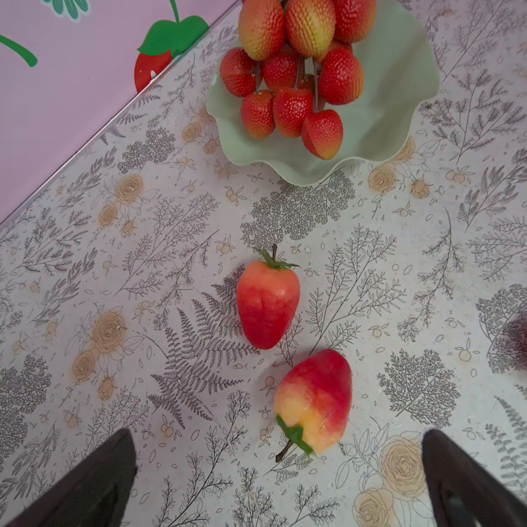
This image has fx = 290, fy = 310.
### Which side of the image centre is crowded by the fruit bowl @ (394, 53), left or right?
Right.

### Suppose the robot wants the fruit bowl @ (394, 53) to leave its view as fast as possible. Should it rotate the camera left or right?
Left.

